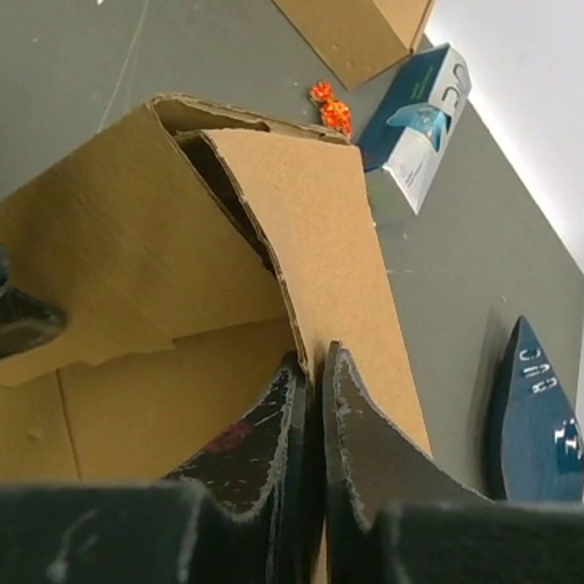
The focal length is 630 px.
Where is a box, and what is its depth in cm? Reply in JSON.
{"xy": [405, 138], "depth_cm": 46.5}
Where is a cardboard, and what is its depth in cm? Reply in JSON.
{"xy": [202, 245], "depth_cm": 14.5}
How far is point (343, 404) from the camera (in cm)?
10.6
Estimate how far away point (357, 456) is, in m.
0.09
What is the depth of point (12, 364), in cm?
24.2
